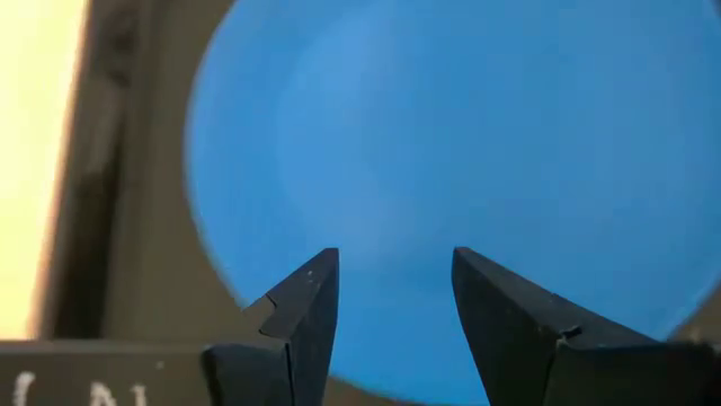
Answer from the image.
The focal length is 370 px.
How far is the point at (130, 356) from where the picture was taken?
1.4 inches
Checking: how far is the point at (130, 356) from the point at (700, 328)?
7.2 inches
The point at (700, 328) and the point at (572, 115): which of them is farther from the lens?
the point at (572, 115)
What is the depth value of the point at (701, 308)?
5.4 inches
